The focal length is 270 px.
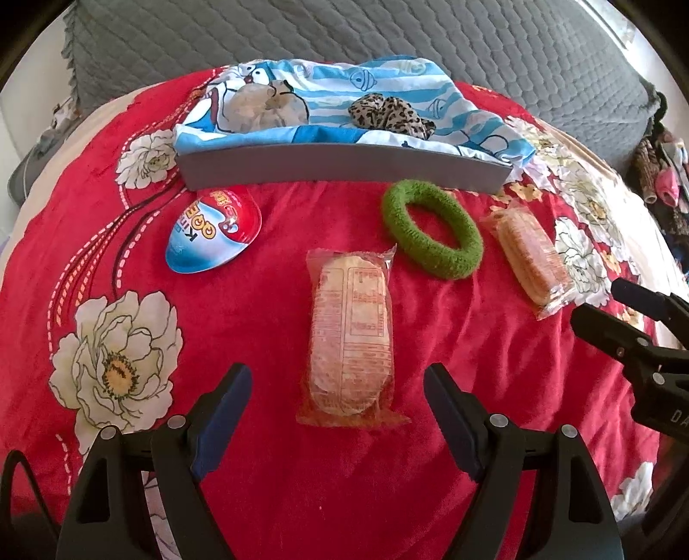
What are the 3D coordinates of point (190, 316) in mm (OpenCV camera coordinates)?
(-93, 13, 146)

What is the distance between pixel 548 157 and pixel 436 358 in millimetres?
385

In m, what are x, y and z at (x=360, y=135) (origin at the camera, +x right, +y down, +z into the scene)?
(0.015, -0.121, 0.176)

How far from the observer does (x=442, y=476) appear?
0.359 ft

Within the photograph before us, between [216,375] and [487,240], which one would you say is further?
[487,240]

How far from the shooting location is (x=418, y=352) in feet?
0.47

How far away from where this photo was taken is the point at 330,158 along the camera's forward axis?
0.19 meters

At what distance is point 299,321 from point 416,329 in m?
0.07

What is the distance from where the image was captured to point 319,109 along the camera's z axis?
0.855 ft

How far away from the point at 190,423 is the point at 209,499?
0.243 ft

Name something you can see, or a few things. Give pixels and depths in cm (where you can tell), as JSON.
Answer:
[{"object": "egg", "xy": [214, 235], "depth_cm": 14.3}, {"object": "green ring", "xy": [433, 235]}]

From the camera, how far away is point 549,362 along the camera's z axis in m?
0.14

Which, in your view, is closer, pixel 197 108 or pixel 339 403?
pixel 339 403

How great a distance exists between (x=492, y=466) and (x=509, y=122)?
0.49m

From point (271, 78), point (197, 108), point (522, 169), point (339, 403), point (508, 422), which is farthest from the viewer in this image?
point (271, 78)

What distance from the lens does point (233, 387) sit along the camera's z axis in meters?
0.09

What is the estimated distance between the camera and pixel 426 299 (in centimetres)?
15.8

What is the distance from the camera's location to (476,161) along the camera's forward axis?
7.40 inches
